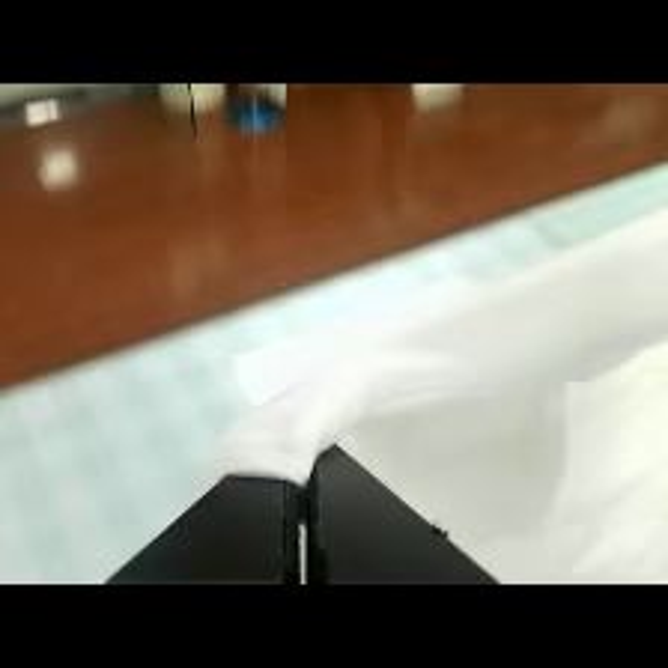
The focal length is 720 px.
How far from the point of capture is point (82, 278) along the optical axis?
1034 millimetres

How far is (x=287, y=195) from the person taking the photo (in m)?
1.200

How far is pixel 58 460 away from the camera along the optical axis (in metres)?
0.814

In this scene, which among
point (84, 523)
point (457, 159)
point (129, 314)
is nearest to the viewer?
point (84, 523)

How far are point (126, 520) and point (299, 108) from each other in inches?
36.68

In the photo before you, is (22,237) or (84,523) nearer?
(84,523)

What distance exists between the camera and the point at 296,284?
1.040 m

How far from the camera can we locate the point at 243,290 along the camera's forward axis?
1026 millimetres

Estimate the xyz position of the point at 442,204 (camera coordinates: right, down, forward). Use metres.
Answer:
(0.220, -0.236, 1.197)

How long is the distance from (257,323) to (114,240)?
29.1 cm

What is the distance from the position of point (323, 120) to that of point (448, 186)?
11.95 inches

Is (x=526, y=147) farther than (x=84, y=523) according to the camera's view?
Yes

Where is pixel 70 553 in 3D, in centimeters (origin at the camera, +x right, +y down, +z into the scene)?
(-24.8, 21.4, 73.8)

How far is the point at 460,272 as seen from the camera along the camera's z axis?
1.069 metres

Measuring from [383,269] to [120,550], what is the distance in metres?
0.550

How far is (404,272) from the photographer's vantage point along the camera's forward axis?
3.489 ft

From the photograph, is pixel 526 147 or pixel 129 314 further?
pixel 526 147

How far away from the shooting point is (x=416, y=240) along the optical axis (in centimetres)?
112.6

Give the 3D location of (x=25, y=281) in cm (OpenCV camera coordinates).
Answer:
(-41.0, -9.2, 102.8)

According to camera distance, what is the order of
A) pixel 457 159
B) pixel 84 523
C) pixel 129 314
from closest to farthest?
pixel 84 523
pixel 129 314
pixel 457 159

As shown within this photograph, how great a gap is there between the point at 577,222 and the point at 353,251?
38.0 centimetres

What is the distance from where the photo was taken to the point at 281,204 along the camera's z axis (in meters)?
1.181

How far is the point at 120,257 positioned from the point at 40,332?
0.588 feet
